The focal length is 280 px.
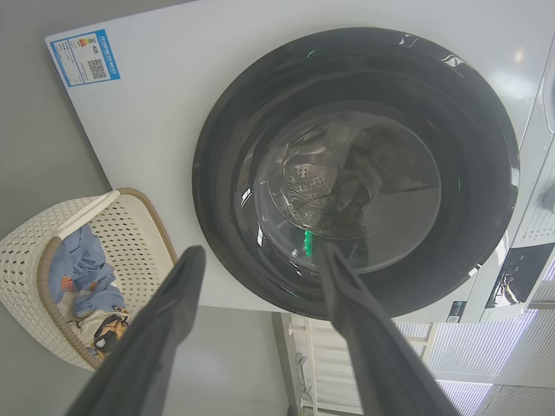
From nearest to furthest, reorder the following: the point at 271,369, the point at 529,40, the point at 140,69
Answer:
the point at 529,40 < the point at 140,69 < the point at 271,369

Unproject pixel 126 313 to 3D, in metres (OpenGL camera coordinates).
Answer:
(-0.248, -0.174, -0.466)

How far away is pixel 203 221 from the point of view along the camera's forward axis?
1.577ft

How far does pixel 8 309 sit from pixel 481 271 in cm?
71.7

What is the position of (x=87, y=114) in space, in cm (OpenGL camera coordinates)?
(-30.4, 14.9, -44.3)

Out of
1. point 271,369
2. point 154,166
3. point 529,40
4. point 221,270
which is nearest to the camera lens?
point 529,40

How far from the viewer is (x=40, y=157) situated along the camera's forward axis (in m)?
0.41

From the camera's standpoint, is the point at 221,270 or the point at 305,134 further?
the point at 221,270

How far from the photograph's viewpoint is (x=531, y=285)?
53.3 centimetres

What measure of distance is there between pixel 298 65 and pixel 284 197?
9.51 inches

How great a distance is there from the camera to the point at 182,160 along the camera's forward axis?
1.517ft

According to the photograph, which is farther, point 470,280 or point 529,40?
point 470,280

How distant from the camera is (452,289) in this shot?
460 millimetres

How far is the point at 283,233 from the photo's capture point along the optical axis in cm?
53.0

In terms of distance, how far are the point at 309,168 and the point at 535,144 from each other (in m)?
0.31

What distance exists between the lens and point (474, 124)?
0.35 m

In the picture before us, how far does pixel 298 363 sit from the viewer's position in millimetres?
2051

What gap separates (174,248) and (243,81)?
0.37m

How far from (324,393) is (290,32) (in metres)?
2.42

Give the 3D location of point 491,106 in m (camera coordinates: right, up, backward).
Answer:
(0.247, 0.118, -0.330)

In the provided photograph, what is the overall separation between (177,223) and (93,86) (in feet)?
0.87

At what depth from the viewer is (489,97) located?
12.82 inches

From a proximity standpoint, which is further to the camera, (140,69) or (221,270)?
(221,270)
